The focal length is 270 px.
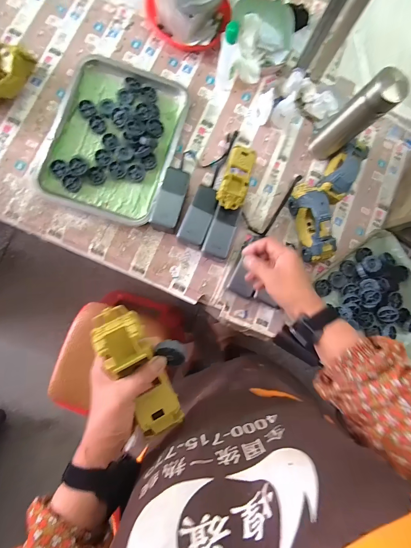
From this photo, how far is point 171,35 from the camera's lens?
2.118 ft

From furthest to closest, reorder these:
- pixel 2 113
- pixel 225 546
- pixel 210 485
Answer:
pixel 2 113
pixel 210 485
pixel 225 546

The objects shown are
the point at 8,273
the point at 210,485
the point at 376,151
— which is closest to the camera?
the point at 210,485

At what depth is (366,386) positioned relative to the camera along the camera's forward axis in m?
0.31

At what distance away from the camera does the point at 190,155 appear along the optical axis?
613 millimetres

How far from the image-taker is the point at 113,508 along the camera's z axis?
32.6 cm

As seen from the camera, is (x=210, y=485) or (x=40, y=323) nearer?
(x=210, y=485)

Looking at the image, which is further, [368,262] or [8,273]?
[8,273]

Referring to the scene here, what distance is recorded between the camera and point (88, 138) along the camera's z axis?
60.8cm

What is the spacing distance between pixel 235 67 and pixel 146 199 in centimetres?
35.9

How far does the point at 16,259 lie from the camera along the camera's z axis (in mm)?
1283

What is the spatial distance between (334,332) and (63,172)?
0.60 m

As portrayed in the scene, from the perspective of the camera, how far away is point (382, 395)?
30.2 centimetres

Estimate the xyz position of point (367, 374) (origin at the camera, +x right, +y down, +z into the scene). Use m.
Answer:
(0.187, 0.115, 0.314)

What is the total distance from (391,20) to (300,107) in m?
0.36

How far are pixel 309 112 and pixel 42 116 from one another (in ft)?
2.03

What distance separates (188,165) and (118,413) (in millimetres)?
508

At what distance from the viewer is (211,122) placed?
0.65 metres

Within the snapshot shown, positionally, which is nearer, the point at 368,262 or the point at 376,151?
the point at 368,262

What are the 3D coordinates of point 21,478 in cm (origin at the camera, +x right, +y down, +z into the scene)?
(-79.8, 88.8, 118.6)

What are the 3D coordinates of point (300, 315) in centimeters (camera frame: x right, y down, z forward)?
(12.8, 5.6, 36.8)

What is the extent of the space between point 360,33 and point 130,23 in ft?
1.87

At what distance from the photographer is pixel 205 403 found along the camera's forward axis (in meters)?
0.42
